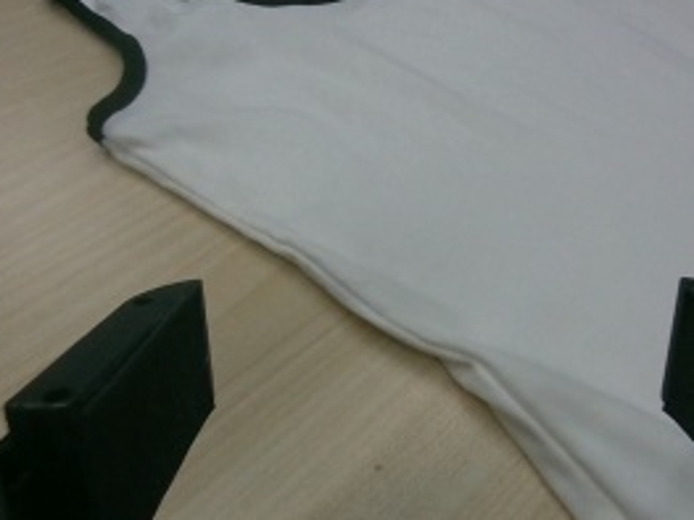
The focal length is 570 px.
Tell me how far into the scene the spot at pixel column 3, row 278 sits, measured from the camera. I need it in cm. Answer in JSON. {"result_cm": 19.3}
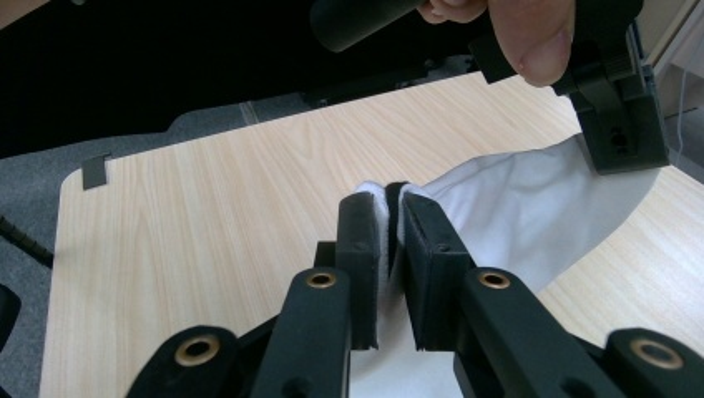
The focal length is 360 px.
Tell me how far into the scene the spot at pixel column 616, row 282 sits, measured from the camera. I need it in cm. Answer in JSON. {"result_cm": 29.3}
